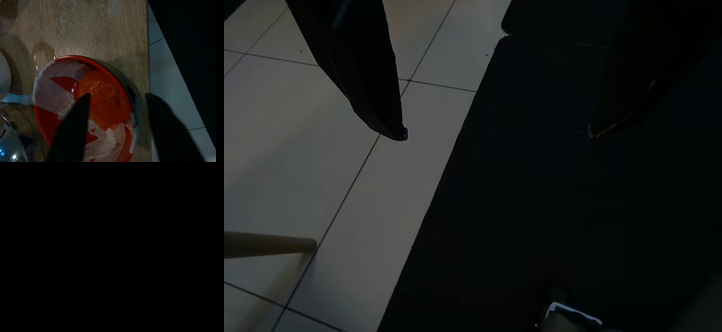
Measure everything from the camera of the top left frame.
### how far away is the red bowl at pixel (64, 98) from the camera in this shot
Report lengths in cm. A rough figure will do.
19

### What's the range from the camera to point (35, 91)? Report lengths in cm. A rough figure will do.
16

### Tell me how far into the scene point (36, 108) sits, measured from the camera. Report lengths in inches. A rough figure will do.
7

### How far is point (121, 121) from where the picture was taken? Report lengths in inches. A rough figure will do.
7

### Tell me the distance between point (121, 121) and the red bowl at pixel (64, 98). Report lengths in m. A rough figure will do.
0.09

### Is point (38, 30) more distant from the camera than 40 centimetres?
No.

